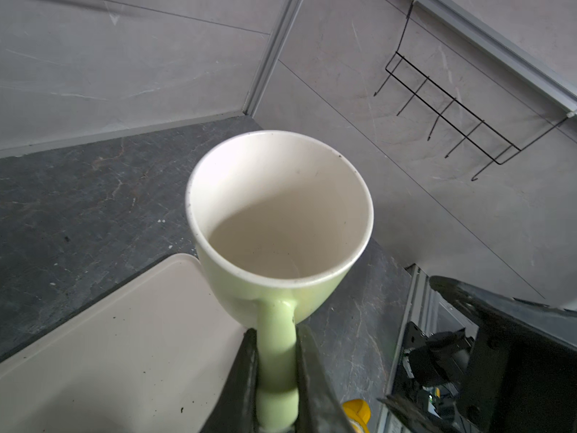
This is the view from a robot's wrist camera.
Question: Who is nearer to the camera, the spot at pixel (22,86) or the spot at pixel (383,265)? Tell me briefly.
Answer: Should be the spot at pixel (22,86).

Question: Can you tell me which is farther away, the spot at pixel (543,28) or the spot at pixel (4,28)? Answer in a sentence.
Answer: It's the spot at pixel (543,28).

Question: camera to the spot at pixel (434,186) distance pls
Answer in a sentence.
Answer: That's 65.8 cm.

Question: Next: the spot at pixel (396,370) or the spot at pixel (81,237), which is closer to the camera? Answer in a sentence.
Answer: It looks like the spot at pixel (81,237) is nearer.

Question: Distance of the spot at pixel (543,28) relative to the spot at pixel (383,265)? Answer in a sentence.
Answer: It's about 55.7 cm.

